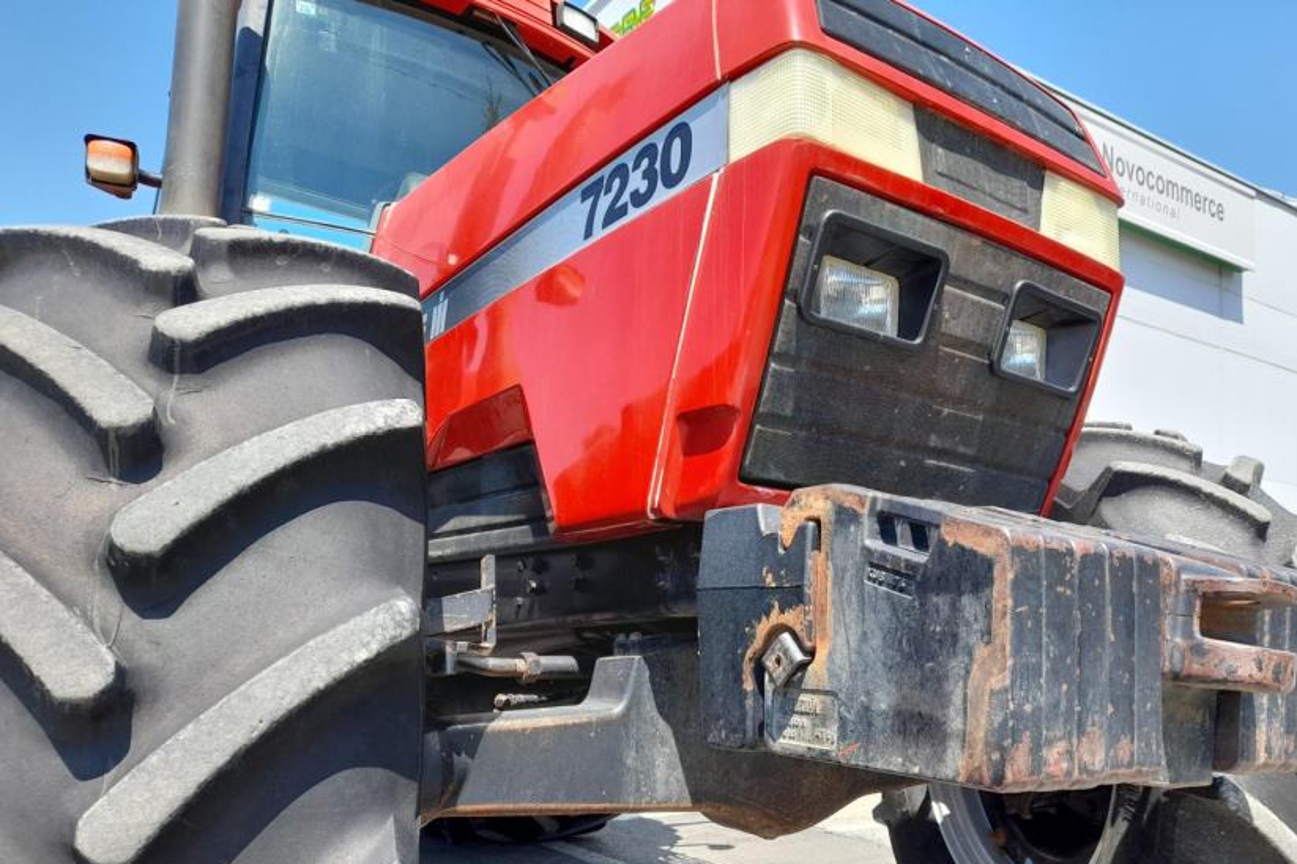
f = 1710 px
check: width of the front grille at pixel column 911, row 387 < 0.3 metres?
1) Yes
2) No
2
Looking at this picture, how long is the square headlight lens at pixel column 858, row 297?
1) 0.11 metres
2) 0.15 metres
2
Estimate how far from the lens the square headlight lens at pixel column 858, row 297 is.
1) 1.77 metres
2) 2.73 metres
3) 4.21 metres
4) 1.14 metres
2
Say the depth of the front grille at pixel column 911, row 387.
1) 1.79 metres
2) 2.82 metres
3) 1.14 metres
2
